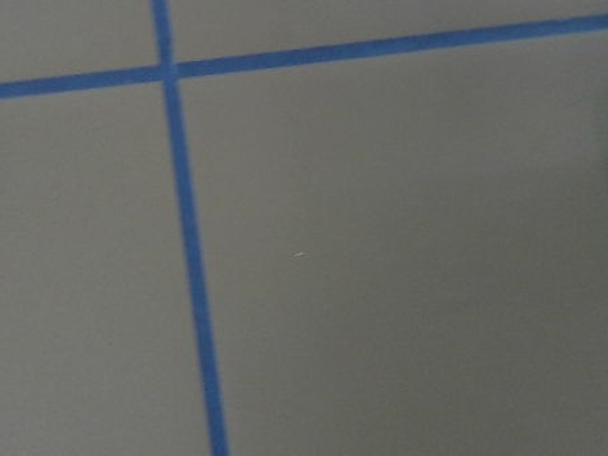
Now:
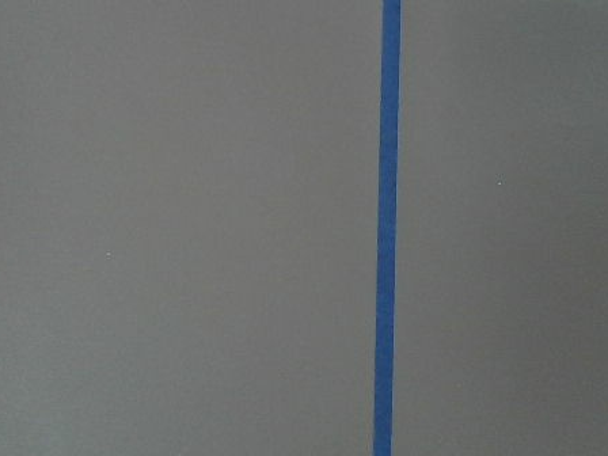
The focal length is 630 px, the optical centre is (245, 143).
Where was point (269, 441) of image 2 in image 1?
out of view
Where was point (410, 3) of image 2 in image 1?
[189, 98]
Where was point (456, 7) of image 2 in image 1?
[231, 96]
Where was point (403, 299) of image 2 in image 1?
[226, 377]
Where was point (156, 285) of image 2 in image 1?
out of view
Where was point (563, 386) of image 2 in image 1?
[391, 437]
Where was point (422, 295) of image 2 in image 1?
[243, 370]
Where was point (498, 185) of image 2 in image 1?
[297, 253]
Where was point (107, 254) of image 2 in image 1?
out of view
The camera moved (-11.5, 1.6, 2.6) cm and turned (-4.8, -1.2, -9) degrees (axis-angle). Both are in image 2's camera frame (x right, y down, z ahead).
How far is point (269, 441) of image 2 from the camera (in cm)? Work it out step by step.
Match in image 1: out of view, so can't triangulate
Depth by eye ≈ 36.8 cm
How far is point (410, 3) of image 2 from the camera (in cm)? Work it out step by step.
Match in image 1: (189, 98)
Lens distortion: small
With the camera's turn undone = (189, 98) rotated by (4.8, 1.2, 9) degrees = (214, 38)
Parallax in x = 214 − 410 = -196 px
Pixels from centre = 214 − 245 = -31 px
Depth = (focal length × move right − pixels from centre × move ahead) ÷ parallax = (630 × (-11.5) − (-31) × 2.6) ÷ (-196) = (-7245 − (-80.6)) ÷ (-196) = -7164.4 ÷ (-196) = 36.6 cm
